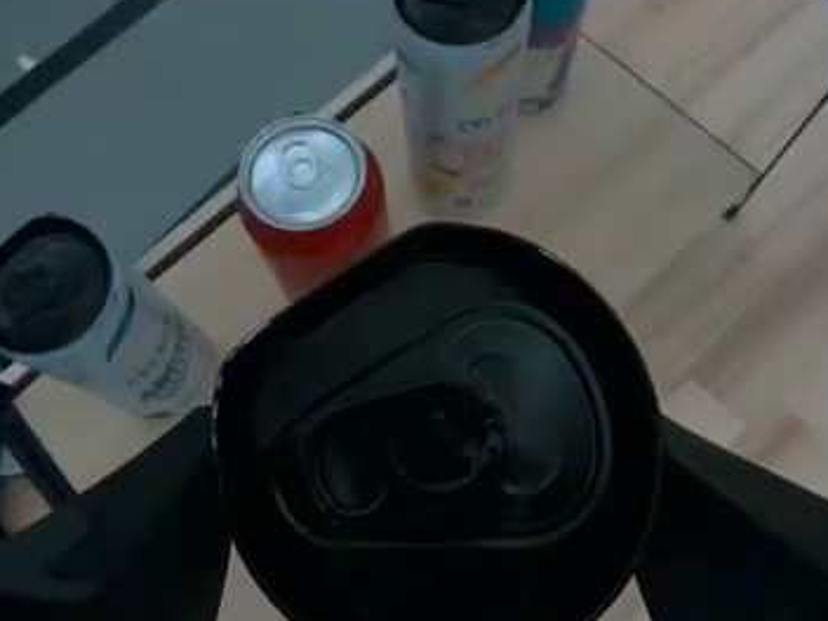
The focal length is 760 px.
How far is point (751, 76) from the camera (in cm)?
49.9
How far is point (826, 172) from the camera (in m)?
0.473
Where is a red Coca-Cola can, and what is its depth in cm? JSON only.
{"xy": [309, 170], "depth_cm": 32.1}
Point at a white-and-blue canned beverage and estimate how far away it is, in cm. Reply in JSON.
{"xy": [74, 314], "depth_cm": 27.6}
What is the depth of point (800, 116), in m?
0.487
